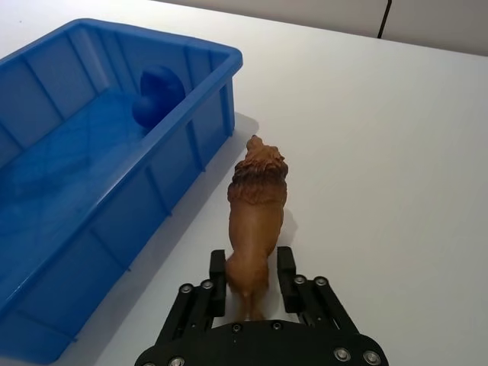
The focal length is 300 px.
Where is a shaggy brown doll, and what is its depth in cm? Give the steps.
Position in the image: (256, 206)
Opposite edges: (229, 224), (279, 232)
Size in the image = sqrt((279 - 229)^2 + (232 - 224)^2) = 51 px
Actual size ≈ 2.9 cm
Distance from the camera = focal length * actual size / size in the image = 300 * 2.9 / 51 = 17.1 cm
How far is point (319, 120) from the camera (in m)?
0.286
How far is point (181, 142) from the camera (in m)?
0.201
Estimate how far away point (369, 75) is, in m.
0.328
